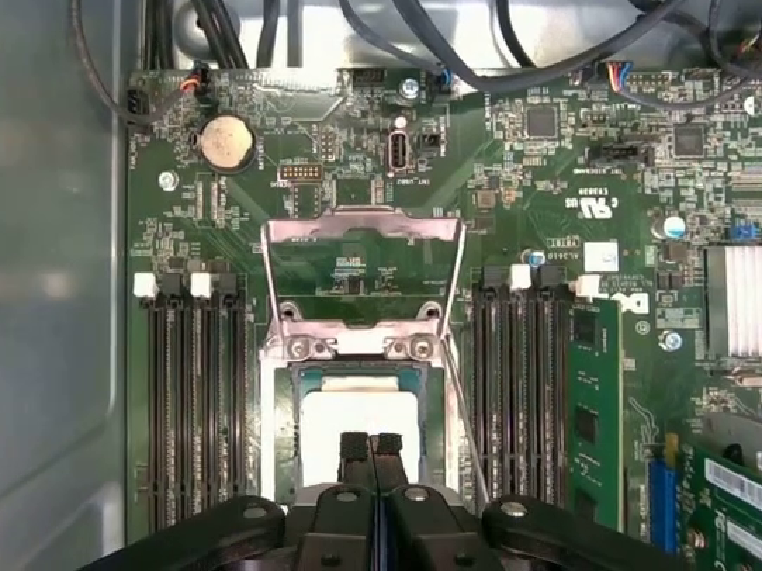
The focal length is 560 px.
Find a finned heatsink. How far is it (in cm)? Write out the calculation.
Location: (751, 289)
Edge pixels: (749, 246), (749, 356)
Size in pixels = 356 - 246 = 110 px
True size ≈ 4.1 cm
Depth = focal length * true size / size in pixels = 560 * 4.1 / 110 = 20.9 cm
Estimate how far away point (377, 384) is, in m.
0.208
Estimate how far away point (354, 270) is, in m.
0.216
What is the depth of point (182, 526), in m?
0.098
